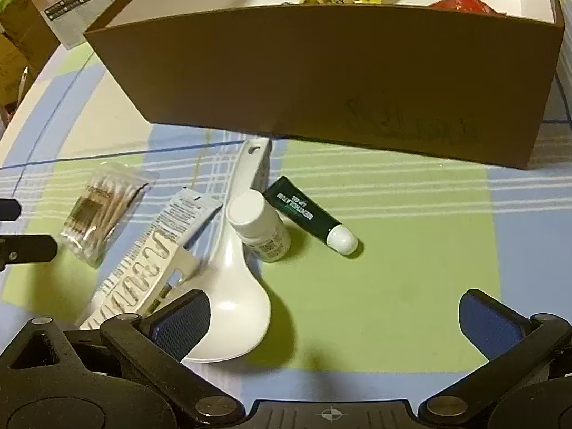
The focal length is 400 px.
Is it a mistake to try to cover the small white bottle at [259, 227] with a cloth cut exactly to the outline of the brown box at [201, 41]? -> No
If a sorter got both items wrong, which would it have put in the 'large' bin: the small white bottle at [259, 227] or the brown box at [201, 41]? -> The small white bottle
